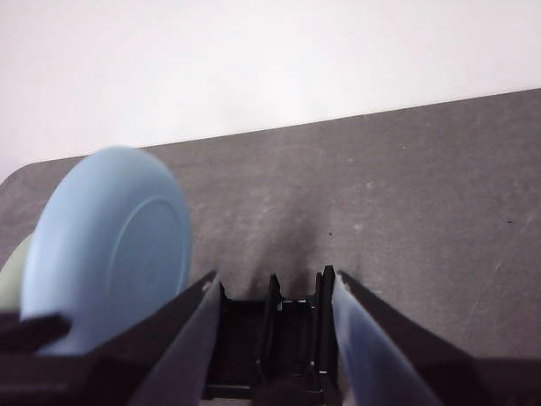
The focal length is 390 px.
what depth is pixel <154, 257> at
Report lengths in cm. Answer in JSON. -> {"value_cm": 33.9}
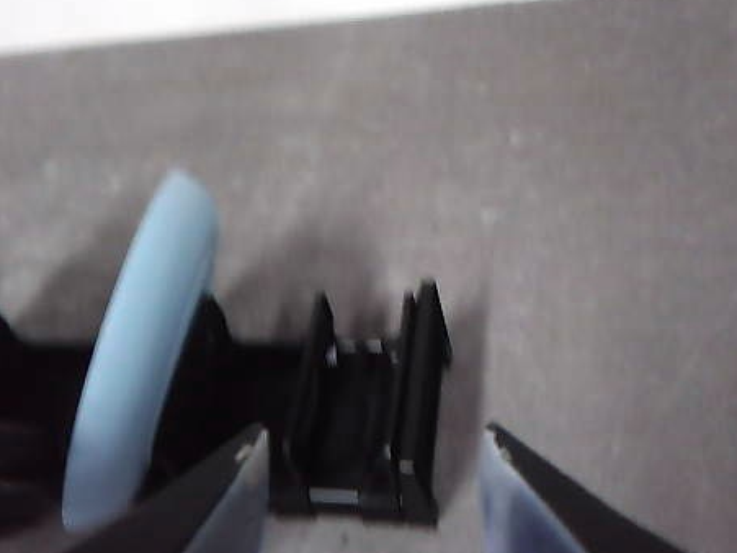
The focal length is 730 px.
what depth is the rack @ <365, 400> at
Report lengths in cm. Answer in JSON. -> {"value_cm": 45.7}
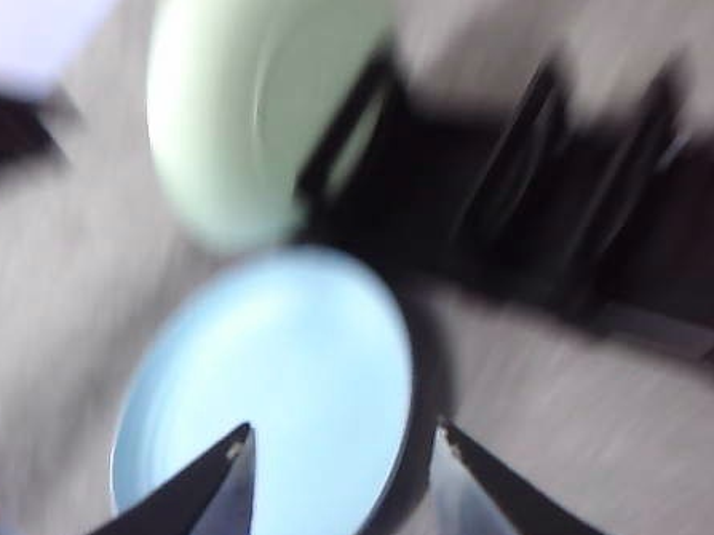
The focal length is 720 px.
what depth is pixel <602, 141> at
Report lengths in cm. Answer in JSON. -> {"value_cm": 38.5}
